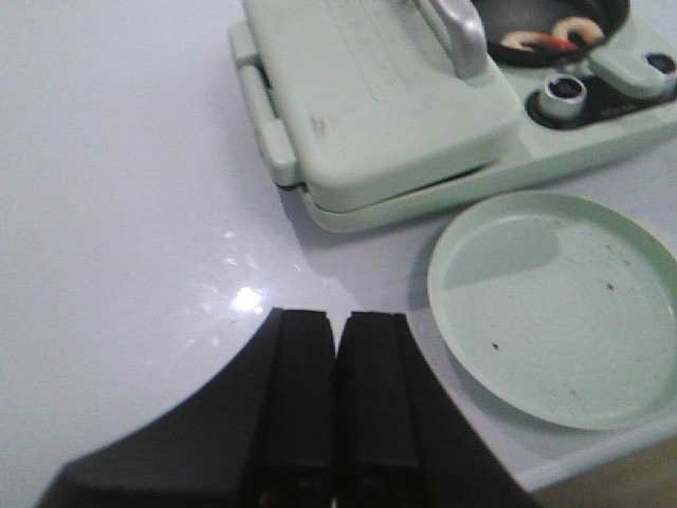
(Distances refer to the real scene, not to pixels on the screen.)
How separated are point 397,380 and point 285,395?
1.9cm

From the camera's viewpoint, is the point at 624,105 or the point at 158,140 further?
the point at 158,140

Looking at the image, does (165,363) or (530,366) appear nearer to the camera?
(530,366)

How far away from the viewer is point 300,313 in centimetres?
11.5

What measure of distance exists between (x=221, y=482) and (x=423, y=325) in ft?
1.105

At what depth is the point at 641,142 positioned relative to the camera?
1.367 ft

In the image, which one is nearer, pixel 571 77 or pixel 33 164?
pixel 571 77

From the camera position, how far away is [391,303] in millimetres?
399

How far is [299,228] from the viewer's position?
44.7 centimetres

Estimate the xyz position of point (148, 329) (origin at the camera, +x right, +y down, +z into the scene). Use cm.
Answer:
(-14.6, 7.6, 40.0)

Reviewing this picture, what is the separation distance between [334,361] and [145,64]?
0.581 metres

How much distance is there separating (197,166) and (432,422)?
453mm

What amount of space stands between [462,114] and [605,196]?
0.166 meters

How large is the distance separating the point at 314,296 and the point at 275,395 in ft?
1.057

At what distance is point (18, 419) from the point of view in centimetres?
36.6

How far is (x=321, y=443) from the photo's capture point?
7.6 centimetres

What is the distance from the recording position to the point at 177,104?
1.813ft

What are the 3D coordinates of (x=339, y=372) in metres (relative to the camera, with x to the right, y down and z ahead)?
(0.000, 0.028, 0.103)

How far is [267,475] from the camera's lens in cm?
7.2

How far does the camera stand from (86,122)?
0.546 meters

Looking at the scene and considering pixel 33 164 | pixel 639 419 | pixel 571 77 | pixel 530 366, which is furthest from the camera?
pixel 33 164

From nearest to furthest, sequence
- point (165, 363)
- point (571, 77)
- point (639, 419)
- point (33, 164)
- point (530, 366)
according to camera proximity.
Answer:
point (639, 419)
point (530, 366)
point (165, 363)
point (571, 77)
point (33, 164)

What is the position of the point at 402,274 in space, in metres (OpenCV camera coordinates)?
(0.050, 0.035, 0.413)
